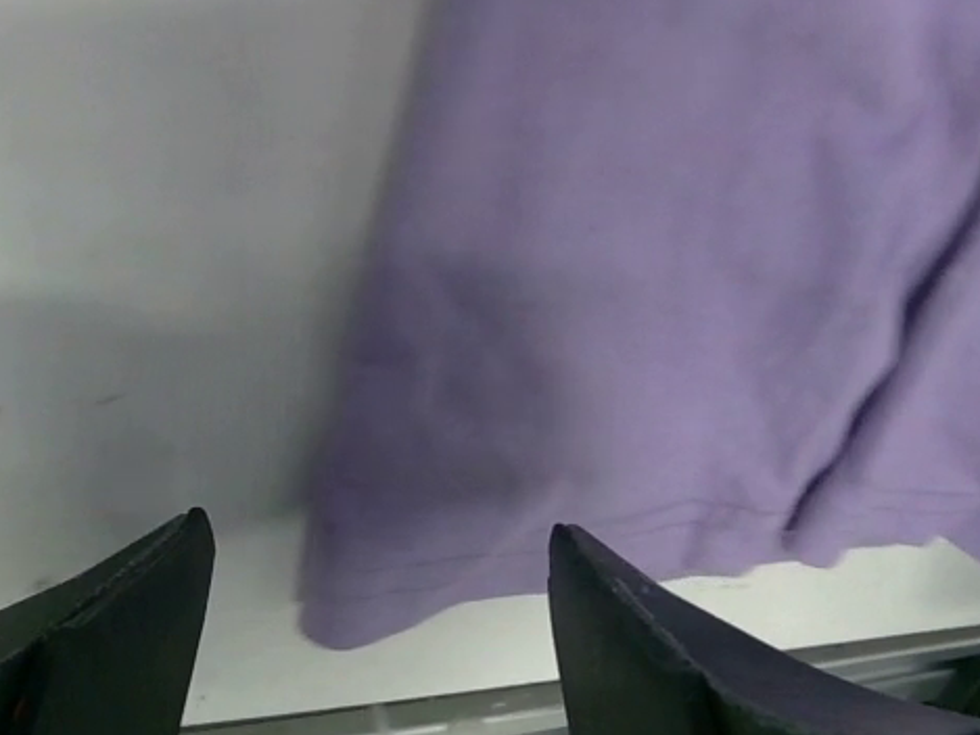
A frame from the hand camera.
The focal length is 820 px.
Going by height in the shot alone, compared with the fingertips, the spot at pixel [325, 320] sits higher.
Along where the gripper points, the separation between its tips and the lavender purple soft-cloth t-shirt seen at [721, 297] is 62 mm.
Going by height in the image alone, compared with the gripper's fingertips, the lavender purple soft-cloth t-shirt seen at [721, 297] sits higher.
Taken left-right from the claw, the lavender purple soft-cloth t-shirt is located 75 mm to the right.
